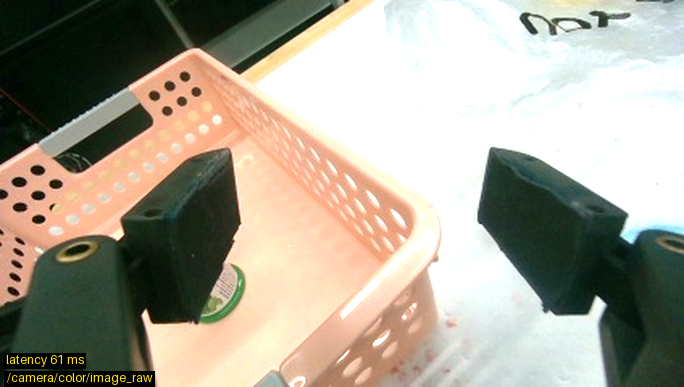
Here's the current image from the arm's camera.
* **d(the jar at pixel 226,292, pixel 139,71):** 163 cm
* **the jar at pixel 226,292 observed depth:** 21 cm
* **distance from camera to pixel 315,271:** 21 cm
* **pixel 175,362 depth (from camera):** 20 cm
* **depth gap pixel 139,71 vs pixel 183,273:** 142 cm
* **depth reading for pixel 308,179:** 22 cm
